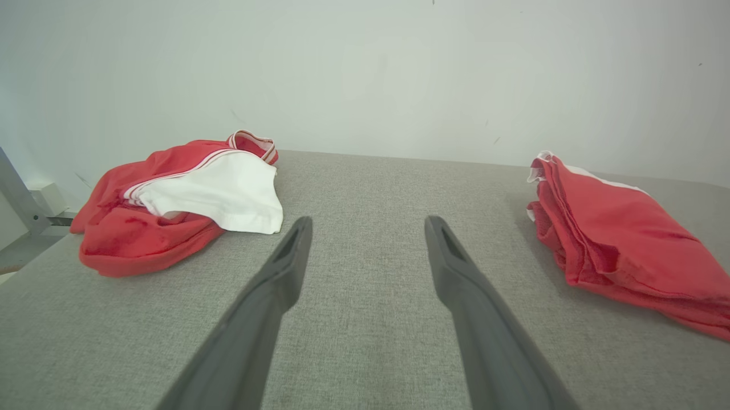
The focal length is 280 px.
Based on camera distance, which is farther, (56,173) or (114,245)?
(56,173)

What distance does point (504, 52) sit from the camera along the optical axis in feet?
1.700

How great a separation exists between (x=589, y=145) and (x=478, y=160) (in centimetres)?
24.7

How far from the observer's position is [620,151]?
607 mm

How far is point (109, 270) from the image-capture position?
19.8 cm

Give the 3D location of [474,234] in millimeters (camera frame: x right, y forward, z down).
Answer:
(111, 277, 18)

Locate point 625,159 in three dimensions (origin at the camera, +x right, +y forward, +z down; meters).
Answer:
(0.606, 0.616, -0.133)

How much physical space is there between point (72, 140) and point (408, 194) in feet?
2.671

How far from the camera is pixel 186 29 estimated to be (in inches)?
20.14

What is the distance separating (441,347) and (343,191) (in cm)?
20.9

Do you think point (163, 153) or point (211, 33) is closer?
point (163, 153)

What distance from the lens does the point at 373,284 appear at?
0.223m

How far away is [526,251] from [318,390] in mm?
218

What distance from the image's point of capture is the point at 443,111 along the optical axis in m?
0.577

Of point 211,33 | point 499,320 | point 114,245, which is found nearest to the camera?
point 499,320

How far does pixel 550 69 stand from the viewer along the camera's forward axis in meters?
0.531

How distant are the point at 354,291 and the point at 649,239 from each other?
274 millimetres

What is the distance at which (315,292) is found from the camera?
0.707ft

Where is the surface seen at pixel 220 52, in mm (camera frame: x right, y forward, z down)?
(-282, 531, -322)

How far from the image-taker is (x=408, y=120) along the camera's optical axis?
58.8 centimetres

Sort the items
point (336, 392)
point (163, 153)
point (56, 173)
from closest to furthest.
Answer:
point (336, 392) < point (163, 153) < point (56, 173)

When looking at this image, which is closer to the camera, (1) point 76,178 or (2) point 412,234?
(2) point 412,234

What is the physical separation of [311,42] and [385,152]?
0.858 feet
